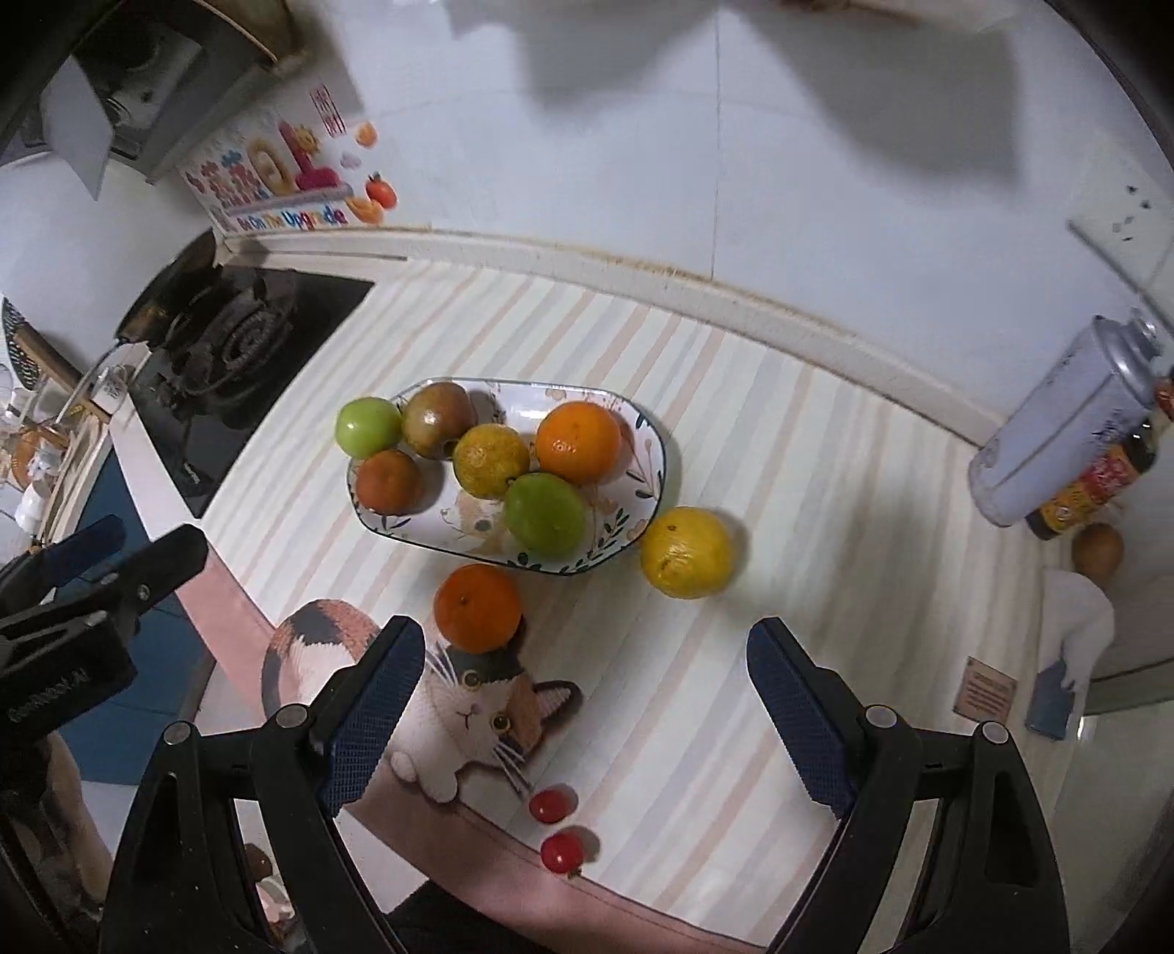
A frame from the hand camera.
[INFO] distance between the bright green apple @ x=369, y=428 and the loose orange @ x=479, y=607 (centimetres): 17.9
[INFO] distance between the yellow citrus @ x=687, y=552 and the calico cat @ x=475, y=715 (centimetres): 19.5
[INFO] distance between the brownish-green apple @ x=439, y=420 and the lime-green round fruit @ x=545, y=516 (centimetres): 12.0
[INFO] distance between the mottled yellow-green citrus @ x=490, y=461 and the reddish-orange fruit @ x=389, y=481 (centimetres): 8.4
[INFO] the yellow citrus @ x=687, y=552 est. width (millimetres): 64
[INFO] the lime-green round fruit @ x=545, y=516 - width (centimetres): 5.7
